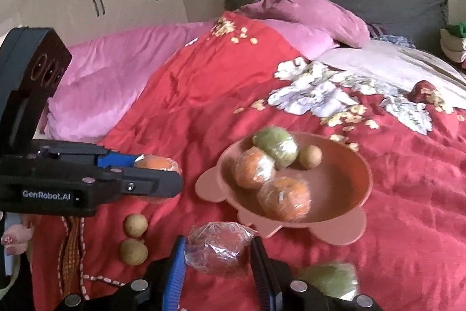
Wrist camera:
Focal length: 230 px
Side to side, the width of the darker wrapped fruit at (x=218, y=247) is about 3 centimetres.
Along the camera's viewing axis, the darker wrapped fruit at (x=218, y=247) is 11 centimetres out.
